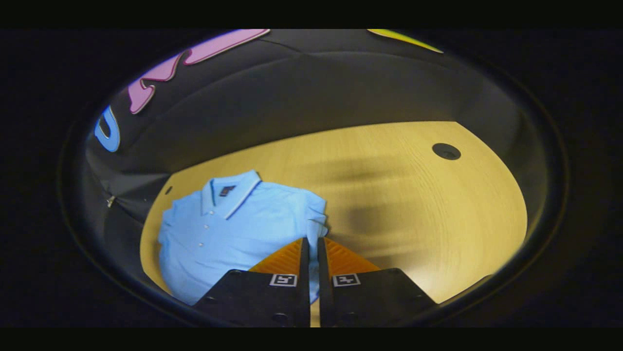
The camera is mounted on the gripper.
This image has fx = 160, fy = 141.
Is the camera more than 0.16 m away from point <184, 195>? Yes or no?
yes

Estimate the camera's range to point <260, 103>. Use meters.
Depth: 0.273 m.

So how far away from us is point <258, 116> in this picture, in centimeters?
About 31.0 cm.

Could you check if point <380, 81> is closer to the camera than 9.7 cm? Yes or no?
no

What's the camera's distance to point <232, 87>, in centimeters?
Close to 22.4 cm.

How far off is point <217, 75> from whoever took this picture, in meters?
0.186 m from the camera.

